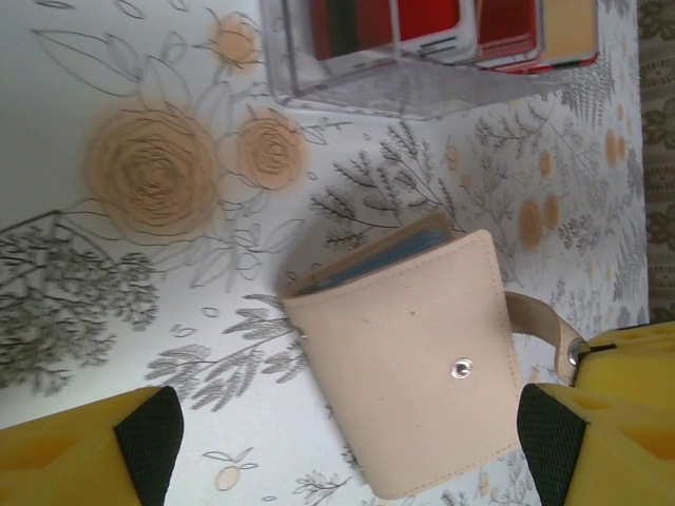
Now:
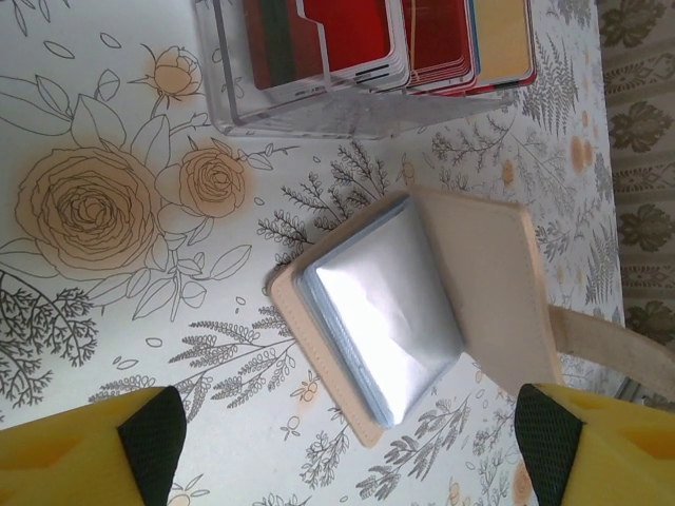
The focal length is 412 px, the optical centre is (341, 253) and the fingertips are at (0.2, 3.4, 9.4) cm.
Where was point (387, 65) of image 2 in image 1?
[454, 37]
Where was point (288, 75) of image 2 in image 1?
[349, 46]
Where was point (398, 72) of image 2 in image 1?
[464, 45]
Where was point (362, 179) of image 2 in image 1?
[409, 160]
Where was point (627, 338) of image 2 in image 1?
out of view
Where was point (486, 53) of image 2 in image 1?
[552, 29]
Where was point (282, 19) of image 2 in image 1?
out of view
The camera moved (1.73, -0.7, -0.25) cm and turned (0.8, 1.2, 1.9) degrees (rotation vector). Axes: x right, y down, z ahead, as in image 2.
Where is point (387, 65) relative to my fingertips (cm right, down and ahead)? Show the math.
In image 1: (454, 37)
Lens distortion: small
Corrected for the turn = (454, 37) rotated by (-0.8, -1.2, -1.9) degrees = (437, 42)
Shift in x = 437 - 387 = 50 px
Pixels from centre = 437 - 341 = 96 px
Depth = (focal length · move right - pixels from centre · move ahead) / shift = (412 · 1.73 - 96 · (-0.25)) / 50 = (712.76 - (-24)) / 50 = 736.76 / 50 = 14.7 cm
Right of the camera = (x - centre x) · depth / focal length = (387 - 341) · 14.7 / 412 = 1.6 cm
Down from the camera = (y - centre y) · depth / focal length = (65 - 253) · 14.7 / 412 = -6.7 cm
Offset = (right, down, depth) - fingertips = (1.6, -6.7, 14.7) - (0.2, 3.4, 9.4) = (1.4, -10.1, 5.3) cm
Between the fingers? no
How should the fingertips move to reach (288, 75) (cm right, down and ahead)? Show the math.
In image 1: (349, 46)
Lens distortion: small
Corrected for the turn = (349, 46) rotated by (-0.8, -1.2, -1.9) degrees = (334, 53)
Shift in x = 334 - 288 = 46 px
Pixels from centre = 334 - 341 = -7 px
Depth = (focal length · move right - pixels from centre · move ahead) / shift = (412 · 1.73 - (-7) · (-0.25)) / 46 = (712.76 - 1.75) / 46 = 711.01 / 46 = 15.5 cm
Right of the camera = (x - centre x) · depth / focal length = (288 - 341) · 15.5 / 412 = -2.0 cm
Down from the camera = (y - centre y) · depth / focal length = (75 - 253) · 15.5 / 412 = -6.7 cm
Offset = (right, down, depth) - fingertips = (-2.0, -6.7, 15.5) - (0.2, 3.4, 9.4) = (-2.2, -10.1, 6.1) cm
Between the fingers? no
